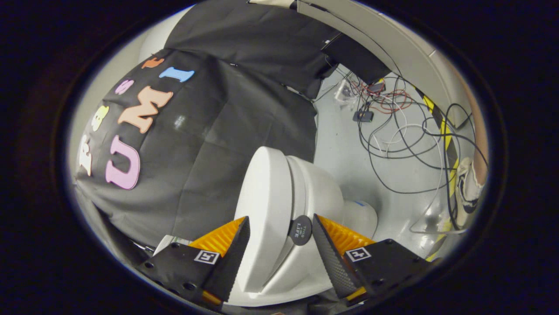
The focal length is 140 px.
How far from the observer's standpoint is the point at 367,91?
0.533 m

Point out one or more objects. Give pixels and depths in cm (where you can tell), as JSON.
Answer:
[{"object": "white toilet", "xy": [321, 192]}, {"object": "yellow-black striped strip", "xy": [447, 144]}, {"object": "black cloth wall", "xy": [227, 131], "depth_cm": 73.8}]

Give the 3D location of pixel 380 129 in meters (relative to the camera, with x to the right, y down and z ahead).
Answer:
(0.380, -0.150, 0.451)

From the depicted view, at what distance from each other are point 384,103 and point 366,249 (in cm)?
63.4

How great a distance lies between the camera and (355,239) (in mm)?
86

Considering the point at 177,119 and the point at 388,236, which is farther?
the point at 177,119

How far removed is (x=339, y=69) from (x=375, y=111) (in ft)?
2.312

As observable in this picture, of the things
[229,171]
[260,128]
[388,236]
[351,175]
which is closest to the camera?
[388,236]

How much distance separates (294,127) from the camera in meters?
0.927

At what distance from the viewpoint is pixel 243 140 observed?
77.2 cm

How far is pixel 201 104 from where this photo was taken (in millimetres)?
680

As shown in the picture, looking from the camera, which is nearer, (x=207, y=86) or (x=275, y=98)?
(x=207, y=86)

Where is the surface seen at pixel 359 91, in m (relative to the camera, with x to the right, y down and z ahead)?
(0.411, -0.445, 0.597)

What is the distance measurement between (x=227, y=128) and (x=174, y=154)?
33.7cm

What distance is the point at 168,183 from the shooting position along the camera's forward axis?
53.7 centimetres

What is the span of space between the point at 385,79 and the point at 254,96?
0.809m

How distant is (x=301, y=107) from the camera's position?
1010 millimetres

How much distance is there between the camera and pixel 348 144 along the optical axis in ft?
2.024
